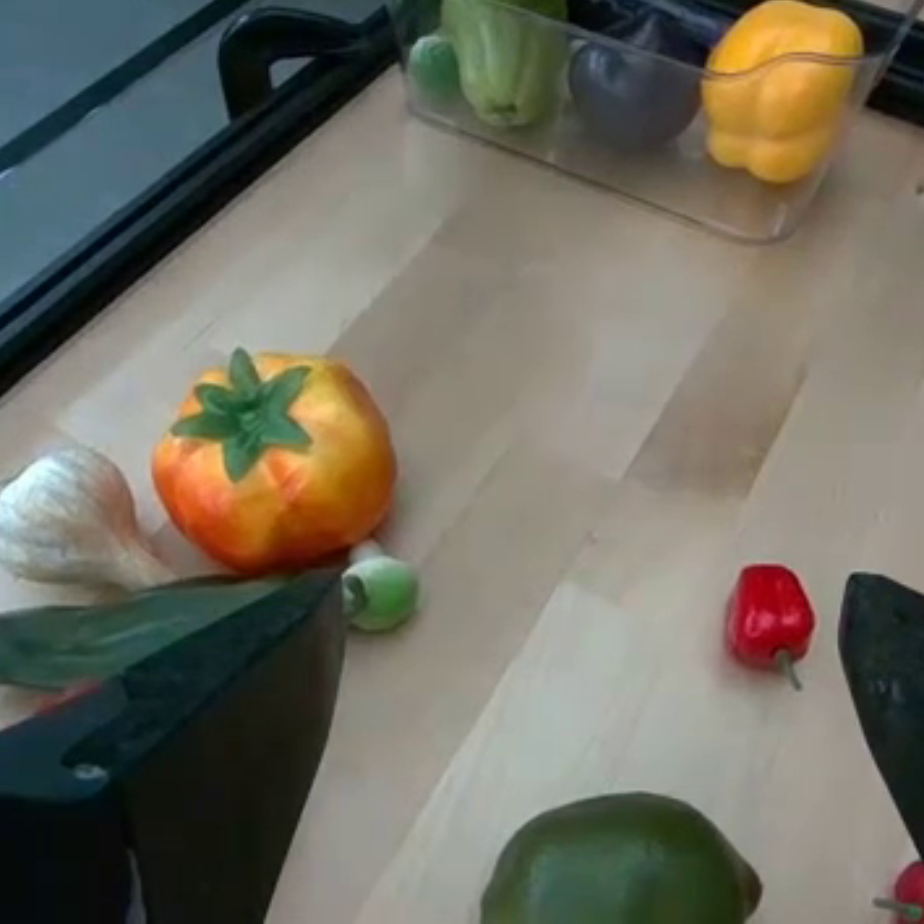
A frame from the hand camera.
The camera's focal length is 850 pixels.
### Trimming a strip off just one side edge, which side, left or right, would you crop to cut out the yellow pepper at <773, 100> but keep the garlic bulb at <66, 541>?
right

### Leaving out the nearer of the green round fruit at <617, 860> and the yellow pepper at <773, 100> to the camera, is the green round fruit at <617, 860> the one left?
no

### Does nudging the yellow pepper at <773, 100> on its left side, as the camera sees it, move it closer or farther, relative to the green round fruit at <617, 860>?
farther

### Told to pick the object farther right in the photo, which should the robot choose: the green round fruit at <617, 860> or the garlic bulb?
the green round fruit

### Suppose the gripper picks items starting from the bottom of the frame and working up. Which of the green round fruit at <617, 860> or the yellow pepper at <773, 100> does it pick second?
the yellow pepper

